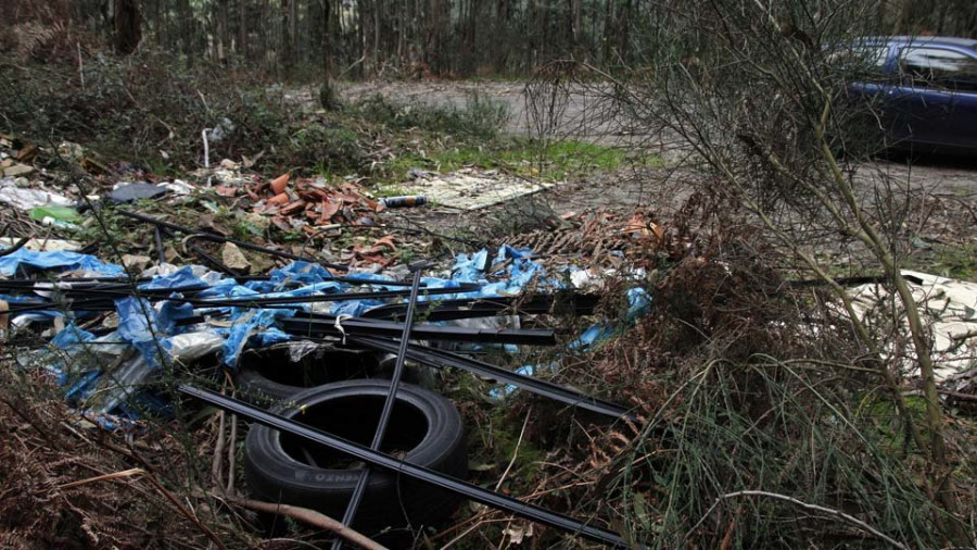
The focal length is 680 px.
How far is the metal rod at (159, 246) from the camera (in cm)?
498.8
